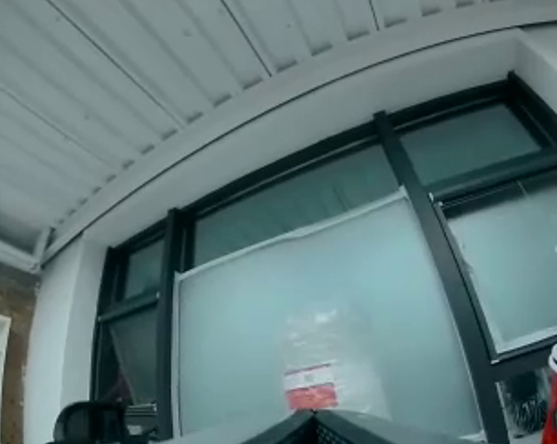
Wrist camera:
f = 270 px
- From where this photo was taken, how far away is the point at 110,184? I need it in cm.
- About 228.0 cm from the camera.
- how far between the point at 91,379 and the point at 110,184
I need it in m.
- Around 1.649 m.
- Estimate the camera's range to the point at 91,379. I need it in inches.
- Depth: 71.0 in.
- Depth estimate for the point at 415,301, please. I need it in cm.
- Looks like 109.0 cm.
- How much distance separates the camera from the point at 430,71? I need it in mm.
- I'd say 1422 mm.
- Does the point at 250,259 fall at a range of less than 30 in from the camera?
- No
